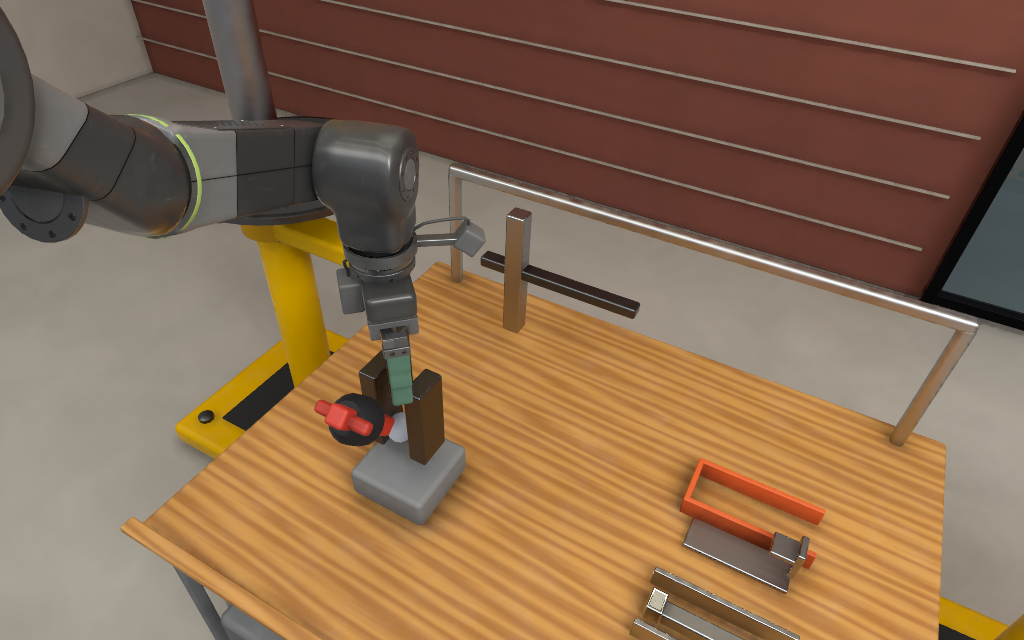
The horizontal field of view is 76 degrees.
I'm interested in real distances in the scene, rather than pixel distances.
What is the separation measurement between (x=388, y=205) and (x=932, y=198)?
8.041ft

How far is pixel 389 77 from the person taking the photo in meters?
3.234

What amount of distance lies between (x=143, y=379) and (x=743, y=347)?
202.3 cm

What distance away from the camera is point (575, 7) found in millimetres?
2597

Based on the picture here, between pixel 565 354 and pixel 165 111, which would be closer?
pixel 565 354

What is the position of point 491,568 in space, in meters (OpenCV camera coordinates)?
(-0.027, 0.327, 0.862)

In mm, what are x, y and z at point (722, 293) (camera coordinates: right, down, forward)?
(824, -104, 2567)

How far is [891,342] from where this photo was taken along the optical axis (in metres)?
2.378

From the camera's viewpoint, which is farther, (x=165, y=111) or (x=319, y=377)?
(x=165, y=111)

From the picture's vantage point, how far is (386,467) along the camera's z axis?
36.03 inches

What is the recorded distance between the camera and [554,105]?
2883mm

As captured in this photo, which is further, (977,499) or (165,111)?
(165,111)

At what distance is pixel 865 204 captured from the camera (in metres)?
2.483

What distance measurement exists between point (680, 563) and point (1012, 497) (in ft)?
5.183

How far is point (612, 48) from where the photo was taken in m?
2.617

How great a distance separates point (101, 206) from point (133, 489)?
5.772 ft

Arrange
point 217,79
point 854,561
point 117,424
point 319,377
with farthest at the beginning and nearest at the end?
point 217,79, point 117,424, point 319,377, point 854,561

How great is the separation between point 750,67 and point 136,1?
11.452 feet

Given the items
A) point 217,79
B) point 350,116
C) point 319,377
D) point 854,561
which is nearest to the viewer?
point 854,561

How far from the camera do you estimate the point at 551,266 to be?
2.666 m

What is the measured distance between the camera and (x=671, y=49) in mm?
2509

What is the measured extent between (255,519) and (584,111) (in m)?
2.351

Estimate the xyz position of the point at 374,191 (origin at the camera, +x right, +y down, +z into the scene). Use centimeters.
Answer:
(-11.4, -10.6, 54.2)
